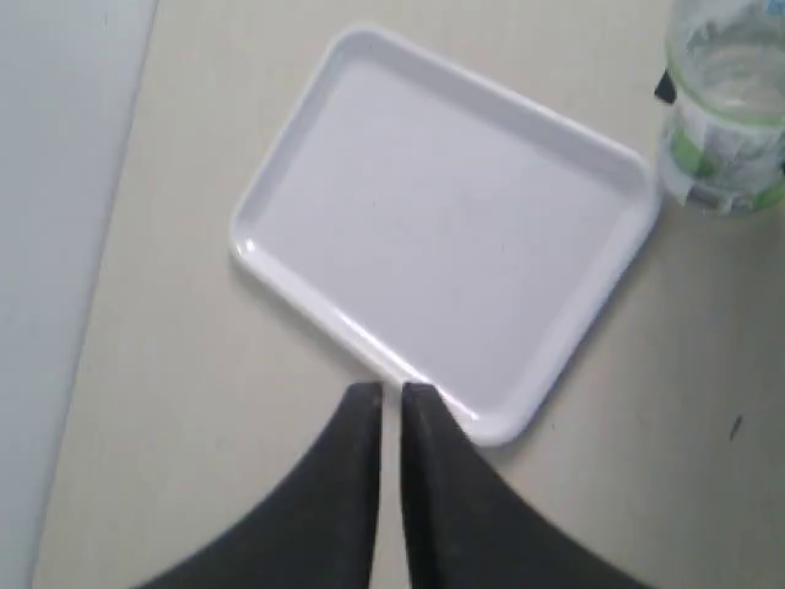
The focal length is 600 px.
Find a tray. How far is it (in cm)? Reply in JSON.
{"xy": [440, 221], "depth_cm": 40.4}
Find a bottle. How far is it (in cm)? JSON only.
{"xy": [727, 115], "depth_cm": 23.5}
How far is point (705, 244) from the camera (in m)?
0.345
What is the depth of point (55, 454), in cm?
50.4
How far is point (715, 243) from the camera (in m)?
0.343
